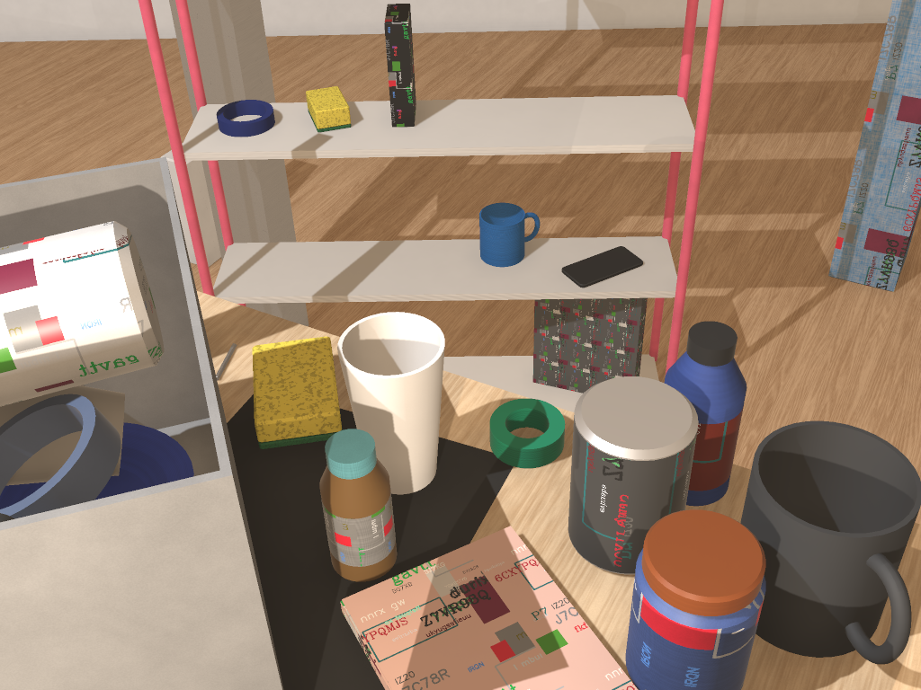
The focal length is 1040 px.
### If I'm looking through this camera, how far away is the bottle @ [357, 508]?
623 mm

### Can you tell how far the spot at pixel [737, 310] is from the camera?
2401 mm

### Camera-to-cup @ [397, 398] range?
658 mm

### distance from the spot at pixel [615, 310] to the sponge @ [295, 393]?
1308 mm

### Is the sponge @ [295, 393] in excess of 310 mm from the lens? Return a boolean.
True

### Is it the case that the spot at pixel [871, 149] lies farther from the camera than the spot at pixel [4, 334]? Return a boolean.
True

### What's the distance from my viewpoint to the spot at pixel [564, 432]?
747 mm

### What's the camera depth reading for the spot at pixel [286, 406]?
761 mm

